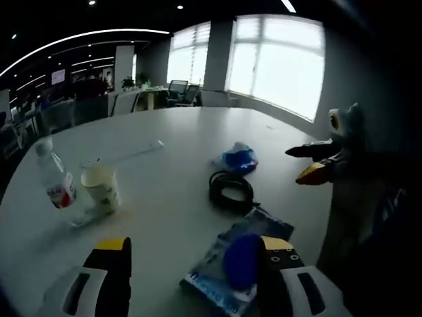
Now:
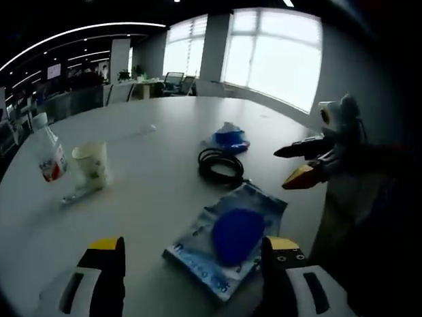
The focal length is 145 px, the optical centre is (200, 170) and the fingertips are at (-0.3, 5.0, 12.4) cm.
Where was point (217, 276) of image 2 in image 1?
[229, 299]
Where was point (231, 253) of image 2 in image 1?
[242, 278]
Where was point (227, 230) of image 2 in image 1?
[238, 256]
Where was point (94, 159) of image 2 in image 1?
[105, 187]
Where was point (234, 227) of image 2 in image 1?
[244, 253]
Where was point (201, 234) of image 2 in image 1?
[214, 261]
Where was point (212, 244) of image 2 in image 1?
[224, 270]
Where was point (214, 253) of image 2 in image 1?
[227, 279]
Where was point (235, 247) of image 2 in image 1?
[246, 272]
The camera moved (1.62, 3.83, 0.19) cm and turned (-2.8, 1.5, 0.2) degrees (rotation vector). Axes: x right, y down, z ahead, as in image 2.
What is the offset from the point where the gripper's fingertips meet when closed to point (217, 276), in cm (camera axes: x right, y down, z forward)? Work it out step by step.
In image 1: (229, 299)
Lens distortion: too large to triangulate
Estimated depth ≈ 14.3 cm
Right of the camera ≈ 2.2 cm
Down from the camera ≈ 13.0 cm
Offset = (right, down, depth) - fingertips = (2.2, 13.0, 14.3) - (-0.3, 5.0, 12.4) = (2.5, 8.0, 1.9) cm
Is that point where the fingertips would close? no
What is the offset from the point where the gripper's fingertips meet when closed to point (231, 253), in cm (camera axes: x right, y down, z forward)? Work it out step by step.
In image 1: (242, 278)
Lens distortion: too large to triangulate
Estimated depth ≈ 17.6 cm
Right of the camera ≈ 4.5 cm
Down from the camera ≈ 11.7 cm
Offset = (right, down, depth) - fingertips = (4.5, 11.7, 17.6) - (-0.3, 5.0, 12.4) = (4.8, 6.7, 5.2) cm
Is that point where the fingertips would close? no
